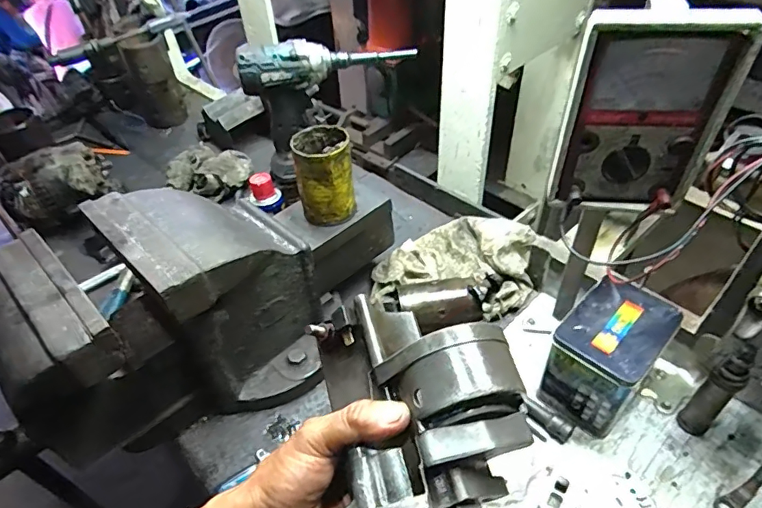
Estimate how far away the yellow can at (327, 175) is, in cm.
67.1
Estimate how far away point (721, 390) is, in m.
0.515
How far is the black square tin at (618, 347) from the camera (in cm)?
57.4
